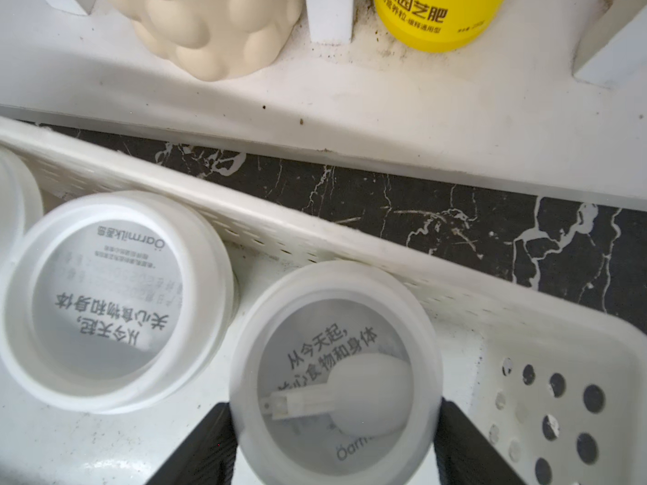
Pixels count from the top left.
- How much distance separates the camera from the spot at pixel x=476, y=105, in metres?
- I'd estimate 0.174 metres.
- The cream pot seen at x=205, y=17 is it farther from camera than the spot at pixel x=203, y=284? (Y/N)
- Y
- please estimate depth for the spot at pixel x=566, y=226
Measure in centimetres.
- It's roughly 17.6 centimetres from the lens.
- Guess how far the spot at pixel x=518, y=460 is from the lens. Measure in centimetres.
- That's 12.1 centimetres.
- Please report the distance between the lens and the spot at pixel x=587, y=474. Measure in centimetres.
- Maybe 9.0 centimetres.
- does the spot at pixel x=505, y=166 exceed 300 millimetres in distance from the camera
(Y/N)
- N
